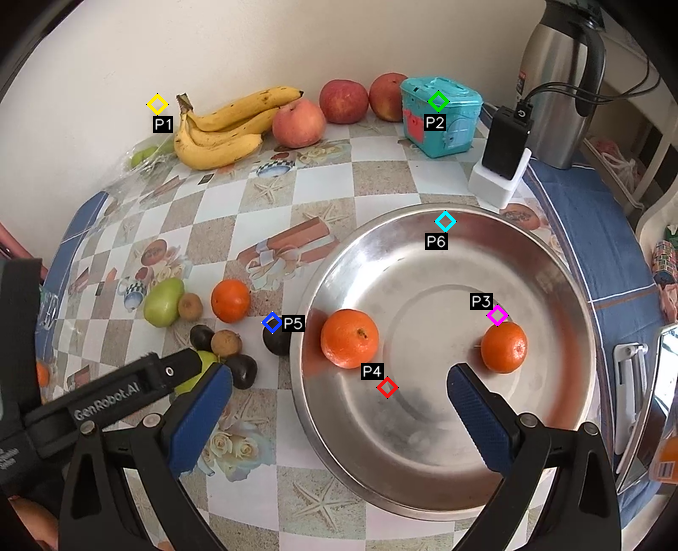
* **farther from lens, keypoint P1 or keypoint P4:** keypoint P1
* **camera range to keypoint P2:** 199 mm
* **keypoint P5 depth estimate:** 192 mm
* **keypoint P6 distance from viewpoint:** 200 mm
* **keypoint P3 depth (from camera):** 184 mm
